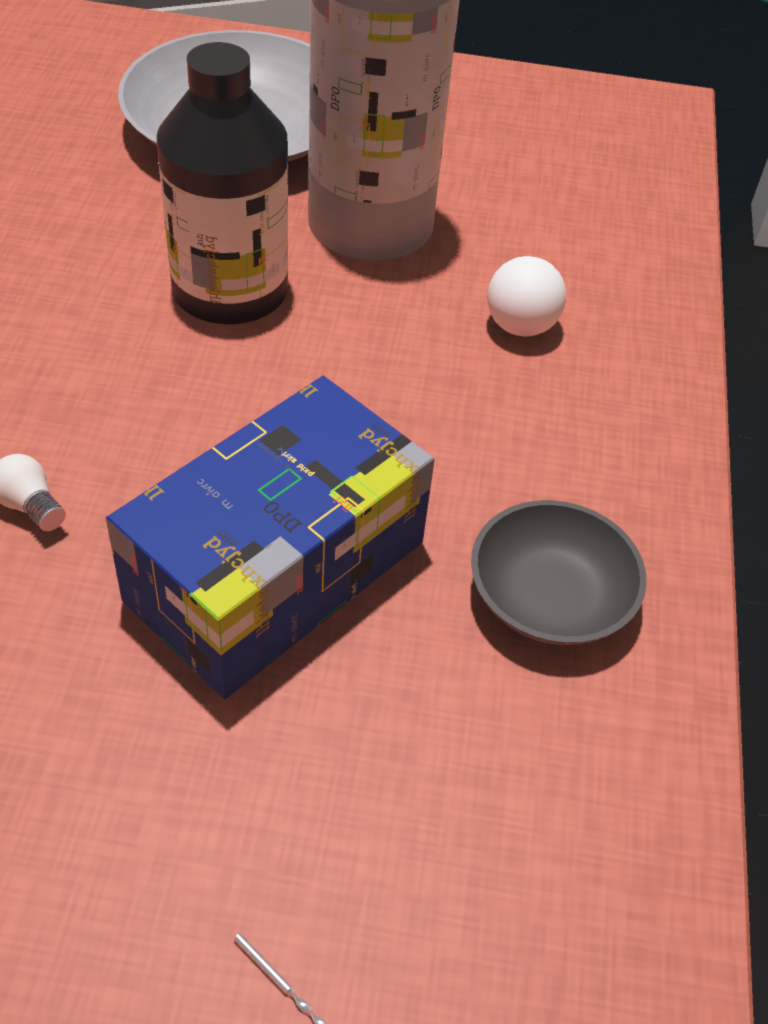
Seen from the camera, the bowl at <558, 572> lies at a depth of 542 mm.
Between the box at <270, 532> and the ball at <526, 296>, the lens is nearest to the box.
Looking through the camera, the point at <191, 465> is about 494 mm away.
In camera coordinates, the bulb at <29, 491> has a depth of 532 mm.
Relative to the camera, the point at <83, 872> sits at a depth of 443 mm.
